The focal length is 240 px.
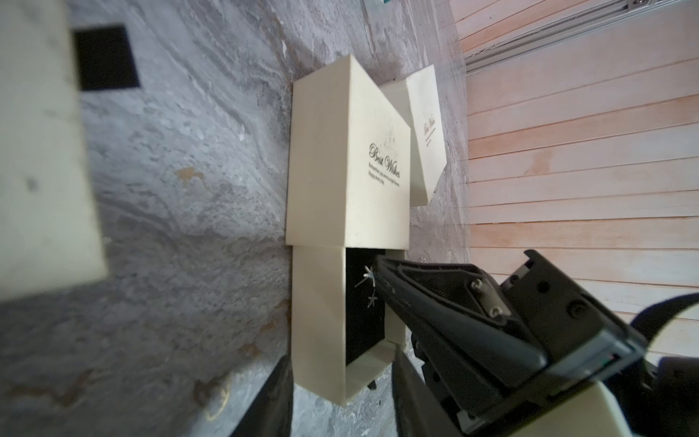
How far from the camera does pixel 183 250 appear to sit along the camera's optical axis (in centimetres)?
8.3

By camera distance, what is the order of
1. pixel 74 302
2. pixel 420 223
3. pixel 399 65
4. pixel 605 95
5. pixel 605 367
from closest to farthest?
pixel 74 302
pixel 605 367
pixel 399 65
pixel 420 223
pixel 605 95

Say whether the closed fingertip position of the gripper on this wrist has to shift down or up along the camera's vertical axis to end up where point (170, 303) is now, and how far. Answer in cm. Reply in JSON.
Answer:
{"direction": "up", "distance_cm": 2.6}

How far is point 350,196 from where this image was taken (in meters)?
0.104

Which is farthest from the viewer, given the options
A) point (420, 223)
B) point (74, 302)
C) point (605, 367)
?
point (420, 223)

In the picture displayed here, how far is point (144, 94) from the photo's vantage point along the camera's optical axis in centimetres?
7.5

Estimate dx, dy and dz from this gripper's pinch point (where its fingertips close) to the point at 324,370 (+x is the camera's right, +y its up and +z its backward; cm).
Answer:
(-0.8, -0.9, -1.1)

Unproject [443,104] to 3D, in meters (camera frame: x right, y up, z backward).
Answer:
(0.177, 0.195, -0.428)

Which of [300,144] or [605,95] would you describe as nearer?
[300,144]

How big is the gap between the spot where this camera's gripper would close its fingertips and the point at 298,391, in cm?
4.7

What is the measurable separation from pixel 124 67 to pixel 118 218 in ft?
0.136

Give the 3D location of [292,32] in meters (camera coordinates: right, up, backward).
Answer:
(-0.027, 0.093, -0.128)

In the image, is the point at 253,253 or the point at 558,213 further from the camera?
the point at 558,213

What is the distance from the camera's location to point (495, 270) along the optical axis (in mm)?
702

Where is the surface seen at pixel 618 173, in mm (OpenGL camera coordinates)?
(644, 110, -570)

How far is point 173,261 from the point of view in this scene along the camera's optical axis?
80 millimetres

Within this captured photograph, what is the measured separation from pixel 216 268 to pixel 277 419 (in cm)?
5.1

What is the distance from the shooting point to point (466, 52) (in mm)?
690

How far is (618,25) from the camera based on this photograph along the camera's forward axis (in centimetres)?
56.6

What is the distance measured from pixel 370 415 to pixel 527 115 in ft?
2.590

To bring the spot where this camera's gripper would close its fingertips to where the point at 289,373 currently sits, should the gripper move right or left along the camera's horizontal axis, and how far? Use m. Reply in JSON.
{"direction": "left", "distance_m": 0.018}

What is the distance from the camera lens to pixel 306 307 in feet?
0.372

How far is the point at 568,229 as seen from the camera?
618mm

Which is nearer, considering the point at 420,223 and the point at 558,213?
the point at 420,223

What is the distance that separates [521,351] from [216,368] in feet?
0.404

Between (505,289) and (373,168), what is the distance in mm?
112

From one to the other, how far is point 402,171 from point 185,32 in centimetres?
11.8
